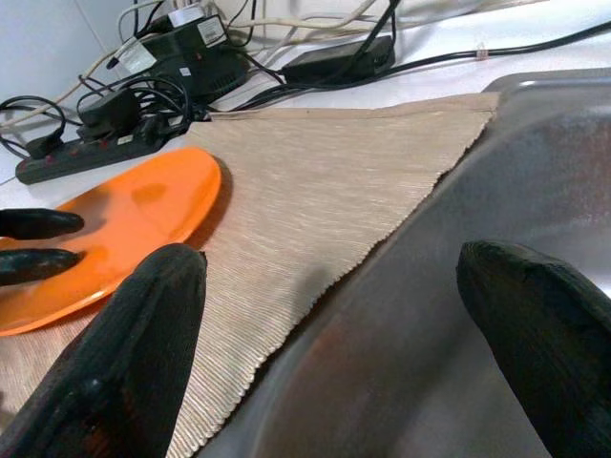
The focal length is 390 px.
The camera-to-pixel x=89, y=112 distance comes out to 0.466 metres.
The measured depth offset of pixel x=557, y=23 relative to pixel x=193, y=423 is 0.171 metres.
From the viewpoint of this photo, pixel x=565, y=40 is 0.311 metres away.
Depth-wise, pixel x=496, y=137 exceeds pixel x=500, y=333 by 0.169 metres.
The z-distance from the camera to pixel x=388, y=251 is 0.209 metres.
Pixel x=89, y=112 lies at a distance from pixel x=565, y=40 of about 0.497 metres.
